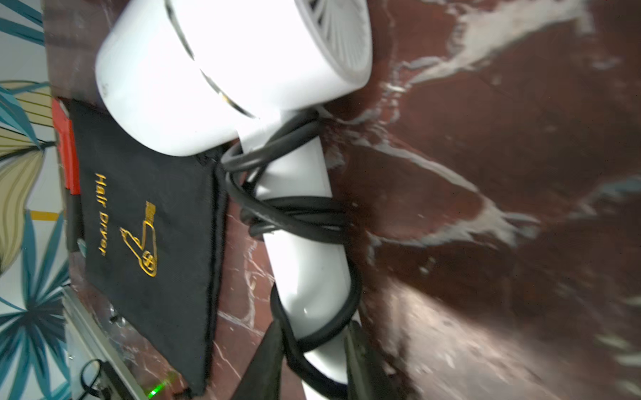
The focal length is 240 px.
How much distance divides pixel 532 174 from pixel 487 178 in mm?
13

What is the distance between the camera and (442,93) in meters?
0.096

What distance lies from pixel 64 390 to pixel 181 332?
62.7cm

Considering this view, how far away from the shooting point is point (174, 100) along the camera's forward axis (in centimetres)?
9.7

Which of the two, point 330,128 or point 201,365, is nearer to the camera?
point 330,128

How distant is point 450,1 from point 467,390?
0.149m

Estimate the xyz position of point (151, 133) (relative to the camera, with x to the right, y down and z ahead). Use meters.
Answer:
(-0.085, -0.031, 0.117)

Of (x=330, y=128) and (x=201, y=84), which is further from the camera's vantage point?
(x=330, y=128)

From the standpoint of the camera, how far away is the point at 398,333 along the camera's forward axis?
0.120 m

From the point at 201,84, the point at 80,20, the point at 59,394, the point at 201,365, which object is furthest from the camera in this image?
the point at 59,394

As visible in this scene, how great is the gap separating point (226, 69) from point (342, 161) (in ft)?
0.212

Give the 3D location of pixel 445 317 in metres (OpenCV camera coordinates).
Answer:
(0.055, 0.048, 0.108)

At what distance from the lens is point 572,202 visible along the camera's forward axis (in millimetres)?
83

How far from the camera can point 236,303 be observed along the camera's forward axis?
0.185 meters

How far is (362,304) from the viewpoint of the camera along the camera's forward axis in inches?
5.04

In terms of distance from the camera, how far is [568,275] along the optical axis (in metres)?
0.086

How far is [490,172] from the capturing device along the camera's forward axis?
9.2 centimetres

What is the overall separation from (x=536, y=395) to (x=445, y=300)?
0.138 feet

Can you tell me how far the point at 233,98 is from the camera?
0.280ft

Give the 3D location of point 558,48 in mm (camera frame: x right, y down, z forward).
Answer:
(76, -45, 79)

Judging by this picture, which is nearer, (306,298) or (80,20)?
(306,298)

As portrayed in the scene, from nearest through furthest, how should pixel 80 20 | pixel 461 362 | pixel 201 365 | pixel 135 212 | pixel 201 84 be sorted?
pixel 201 84 → pixel 461 362 → pixel 201 365 → pixel 135 212 → pixel 80 20

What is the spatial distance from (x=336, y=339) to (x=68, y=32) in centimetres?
44.3
